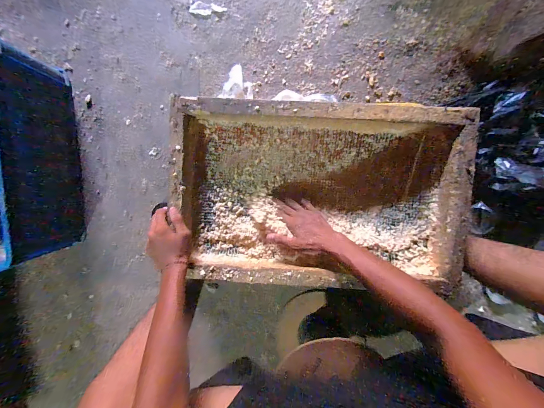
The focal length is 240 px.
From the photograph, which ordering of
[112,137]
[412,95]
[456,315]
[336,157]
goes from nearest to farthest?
[456,315], [336,157], [412,95], [112,137]

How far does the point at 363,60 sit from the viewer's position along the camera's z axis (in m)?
0.717

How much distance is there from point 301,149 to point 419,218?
31.5 centimetres

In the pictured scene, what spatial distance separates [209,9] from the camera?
2.401 ft

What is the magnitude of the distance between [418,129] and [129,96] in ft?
2.751

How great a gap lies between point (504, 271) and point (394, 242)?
20.6 cm

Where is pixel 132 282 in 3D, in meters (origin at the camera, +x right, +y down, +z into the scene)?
(-0.505, 0.283, 0.859)

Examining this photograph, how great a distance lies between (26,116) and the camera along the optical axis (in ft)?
2.136

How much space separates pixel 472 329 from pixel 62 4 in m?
1.363

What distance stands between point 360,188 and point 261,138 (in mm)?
266

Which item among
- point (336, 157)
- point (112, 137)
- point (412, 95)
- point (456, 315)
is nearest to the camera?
point (456, 315)

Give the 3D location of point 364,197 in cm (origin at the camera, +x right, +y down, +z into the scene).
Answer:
(22.3, -1.6, 57.3)

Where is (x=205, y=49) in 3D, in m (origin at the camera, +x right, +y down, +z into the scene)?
(-0.211, -0.489, 0.749)

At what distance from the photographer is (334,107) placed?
0.478 metres

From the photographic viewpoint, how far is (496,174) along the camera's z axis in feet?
2.055

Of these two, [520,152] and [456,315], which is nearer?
[456,315]

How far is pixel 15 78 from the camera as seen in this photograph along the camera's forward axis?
24.01 inches

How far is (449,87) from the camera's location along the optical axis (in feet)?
2.268

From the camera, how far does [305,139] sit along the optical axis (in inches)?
21.65

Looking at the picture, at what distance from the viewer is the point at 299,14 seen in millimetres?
721

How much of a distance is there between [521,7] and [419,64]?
0.765 ft

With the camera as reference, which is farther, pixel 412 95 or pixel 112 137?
pixel 112 137
